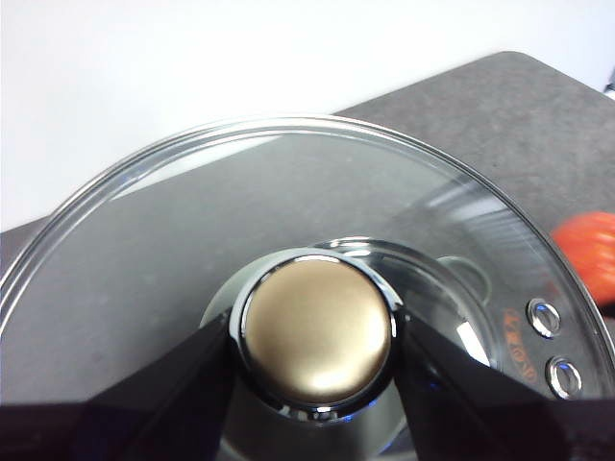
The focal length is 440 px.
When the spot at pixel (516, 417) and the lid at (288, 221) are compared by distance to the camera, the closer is the spot at pixel (516, 417).
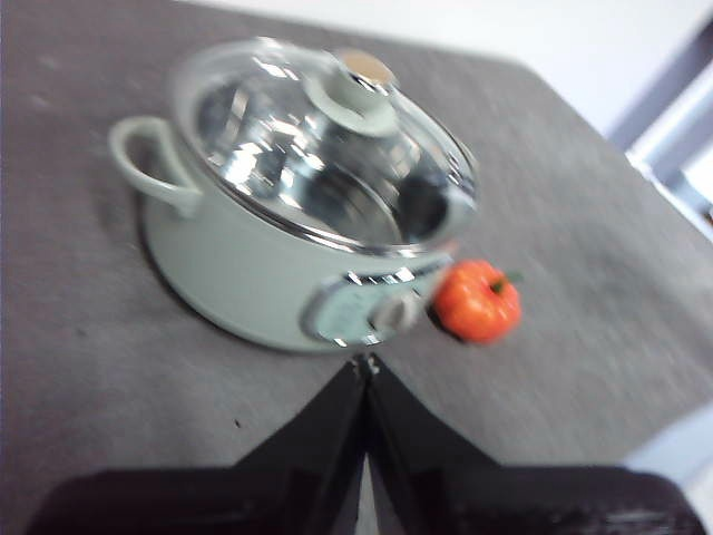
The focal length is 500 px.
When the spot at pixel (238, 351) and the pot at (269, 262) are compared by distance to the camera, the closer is the pot at (269, 262).
